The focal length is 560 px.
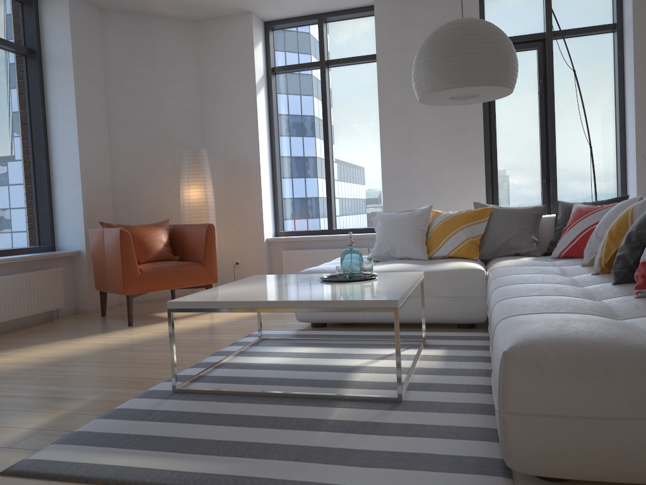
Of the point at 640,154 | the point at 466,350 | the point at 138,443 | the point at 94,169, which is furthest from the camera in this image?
the point at 94,169

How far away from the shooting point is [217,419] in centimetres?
225

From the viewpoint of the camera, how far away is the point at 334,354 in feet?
10.5

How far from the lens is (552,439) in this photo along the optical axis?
1535mm

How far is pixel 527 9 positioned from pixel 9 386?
5.51 metres

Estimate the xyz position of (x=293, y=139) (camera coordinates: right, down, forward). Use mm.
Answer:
(-333, -1171, 6349)

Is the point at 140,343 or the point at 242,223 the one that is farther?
the point at 242,223

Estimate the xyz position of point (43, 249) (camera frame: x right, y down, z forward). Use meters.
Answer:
(-2.61, 0.06, 5.22)

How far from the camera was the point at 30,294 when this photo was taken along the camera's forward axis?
15.3ft

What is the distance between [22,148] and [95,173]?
25.9 inches

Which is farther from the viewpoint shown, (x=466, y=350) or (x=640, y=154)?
(x=640, y=154)

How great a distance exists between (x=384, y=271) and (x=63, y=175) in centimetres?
333

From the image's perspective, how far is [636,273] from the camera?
223 centimetres

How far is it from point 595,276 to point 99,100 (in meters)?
4.77

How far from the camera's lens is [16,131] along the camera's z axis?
5.12 metres

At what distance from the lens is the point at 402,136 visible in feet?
18.2

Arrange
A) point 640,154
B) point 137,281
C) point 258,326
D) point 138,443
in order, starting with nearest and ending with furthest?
point 138,443 → point 258,326 → point 137,281 → point 640,154

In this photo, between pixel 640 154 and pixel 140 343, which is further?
pixel 640 154

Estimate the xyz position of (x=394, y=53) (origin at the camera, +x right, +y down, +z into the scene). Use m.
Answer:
(0.71, -1.86, 5.53)

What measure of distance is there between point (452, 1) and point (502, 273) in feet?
10.6

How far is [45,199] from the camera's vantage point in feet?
17.4

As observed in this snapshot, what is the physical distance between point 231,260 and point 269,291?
3406mm

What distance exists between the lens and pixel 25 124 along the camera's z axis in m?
5.23
